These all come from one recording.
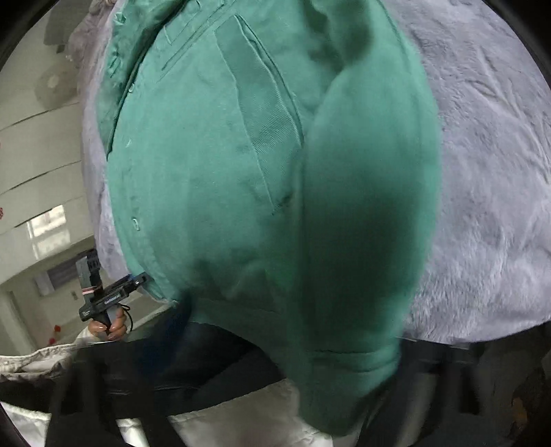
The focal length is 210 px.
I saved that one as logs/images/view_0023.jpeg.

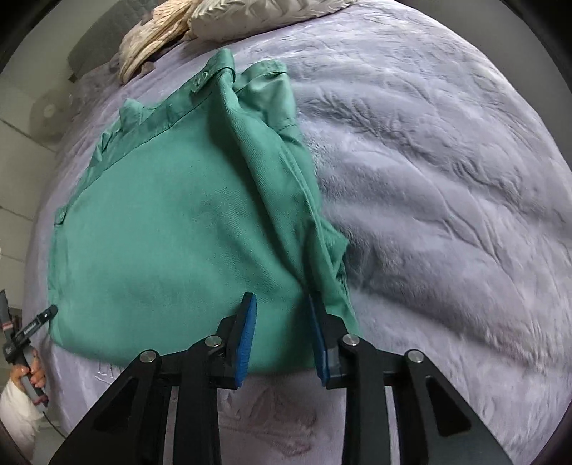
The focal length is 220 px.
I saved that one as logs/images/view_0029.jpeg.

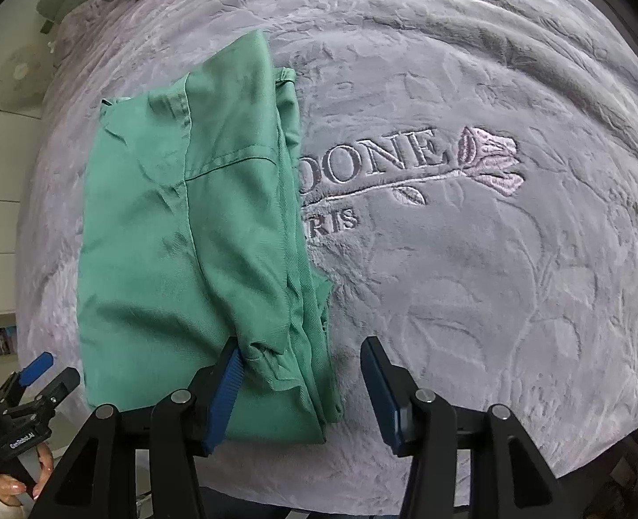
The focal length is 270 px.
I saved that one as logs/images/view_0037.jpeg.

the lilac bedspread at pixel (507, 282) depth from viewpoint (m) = 0.116
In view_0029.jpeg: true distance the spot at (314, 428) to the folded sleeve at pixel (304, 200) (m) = 0.139
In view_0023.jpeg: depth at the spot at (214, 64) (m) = 0.104
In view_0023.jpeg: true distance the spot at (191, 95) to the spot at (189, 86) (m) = 0.010
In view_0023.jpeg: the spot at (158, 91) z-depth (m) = 0.150
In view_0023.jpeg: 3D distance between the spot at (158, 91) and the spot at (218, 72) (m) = 0.096
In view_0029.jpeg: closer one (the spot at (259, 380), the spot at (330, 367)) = spot at (330, 367)
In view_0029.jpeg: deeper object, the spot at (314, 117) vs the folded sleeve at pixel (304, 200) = spot at (314, 117)
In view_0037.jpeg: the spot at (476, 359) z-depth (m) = 0.116
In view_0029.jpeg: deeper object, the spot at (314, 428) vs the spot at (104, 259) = spot at (104, 259)
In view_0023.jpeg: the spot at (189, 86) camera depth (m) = 0.122
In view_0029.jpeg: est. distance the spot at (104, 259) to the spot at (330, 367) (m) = 0.186
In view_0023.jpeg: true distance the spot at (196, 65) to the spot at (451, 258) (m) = 0.206
